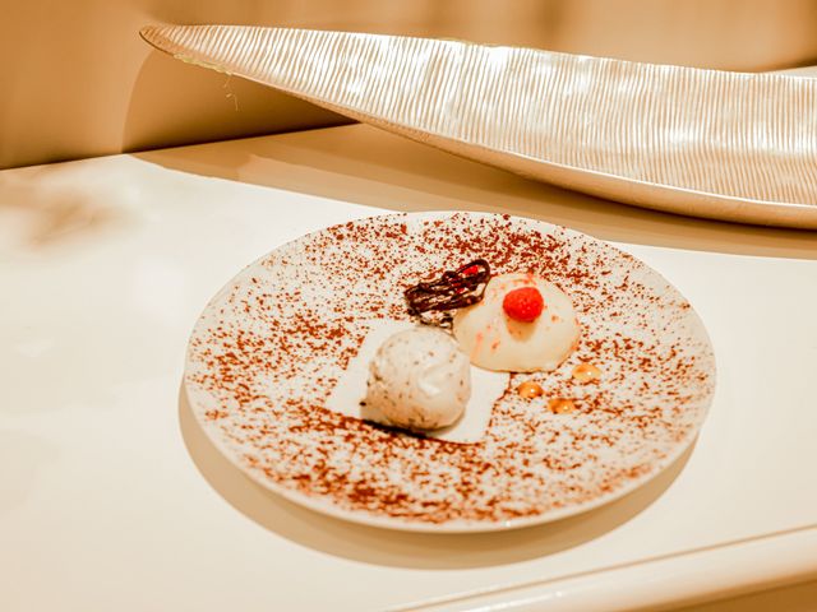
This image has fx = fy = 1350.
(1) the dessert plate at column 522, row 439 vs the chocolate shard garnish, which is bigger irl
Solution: The dessert plate
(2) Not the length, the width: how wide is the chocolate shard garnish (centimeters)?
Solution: 2.0 cm
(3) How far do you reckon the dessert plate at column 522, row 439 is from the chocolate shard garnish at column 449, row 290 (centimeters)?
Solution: 11.6 cm
